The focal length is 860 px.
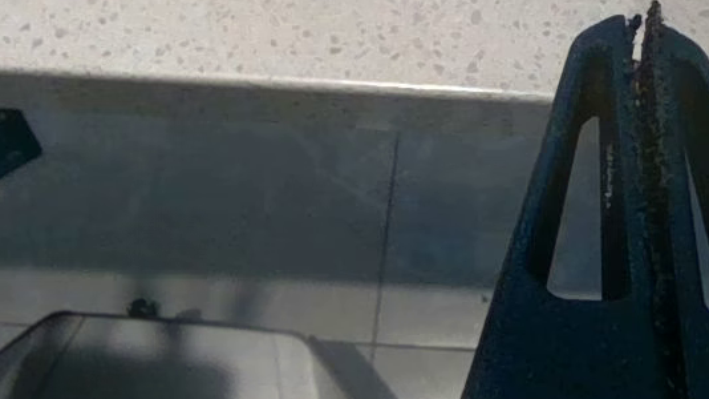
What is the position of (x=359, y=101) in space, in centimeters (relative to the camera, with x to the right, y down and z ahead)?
(0.2, -3.3, 29.3)

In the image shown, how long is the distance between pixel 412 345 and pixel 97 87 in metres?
0.84

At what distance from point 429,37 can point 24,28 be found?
0.447ft

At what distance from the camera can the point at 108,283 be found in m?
1.20

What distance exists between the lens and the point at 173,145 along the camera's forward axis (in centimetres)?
124.1

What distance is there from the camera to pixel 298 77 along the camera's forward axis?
0.29 m

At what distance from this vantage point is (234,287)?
3.824 feet

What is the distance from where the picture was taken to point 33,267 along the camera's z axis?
1.22 meters

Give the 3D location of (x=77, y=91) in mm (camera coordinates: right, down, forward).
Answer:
(-92, -38, 315)

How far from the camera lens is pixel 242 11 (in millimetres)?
302

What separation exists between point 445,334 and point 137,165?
0.48 m

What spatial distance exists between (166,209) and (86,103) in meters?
0.91

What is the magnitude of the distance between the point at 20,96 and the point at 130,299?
887 mm

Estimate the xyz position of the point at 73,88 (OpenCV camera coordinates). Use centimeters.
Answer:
(-9.3, -3.9, 31.3)

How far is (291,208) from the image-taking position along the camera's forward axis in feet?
3.88

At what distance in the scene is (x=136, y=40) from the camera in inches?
11.99

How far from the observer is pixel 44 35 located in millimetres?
310
